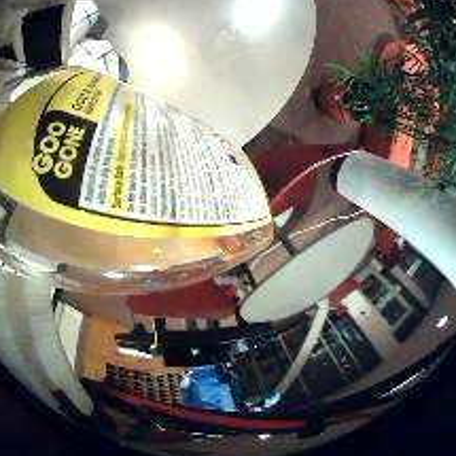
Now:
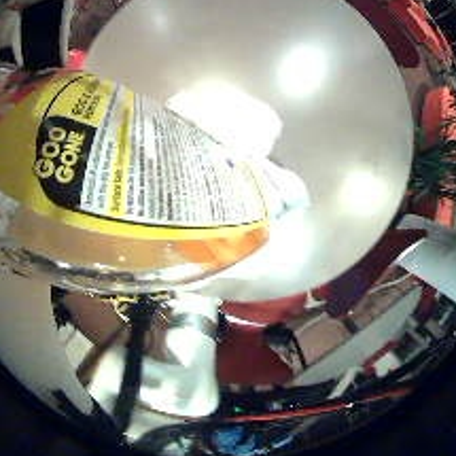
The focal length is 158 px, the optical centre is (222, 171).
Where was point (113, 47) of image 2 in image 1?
out of view
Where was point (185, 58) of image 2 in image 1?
out of view
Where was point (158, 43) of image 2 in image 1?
out of view
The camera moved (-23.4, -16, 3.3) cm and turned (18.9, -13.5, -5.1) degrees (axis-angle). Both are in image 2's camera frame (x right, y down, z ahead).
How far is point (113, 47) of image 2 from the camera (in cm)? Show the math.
In image 1: out of view, so can't triangulate
Depth ≈ 27.9 cm
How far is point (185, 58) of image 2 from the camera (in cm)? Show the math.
In image 1: out of view, so can't triangulate
Depth ≈ 27.6 cm
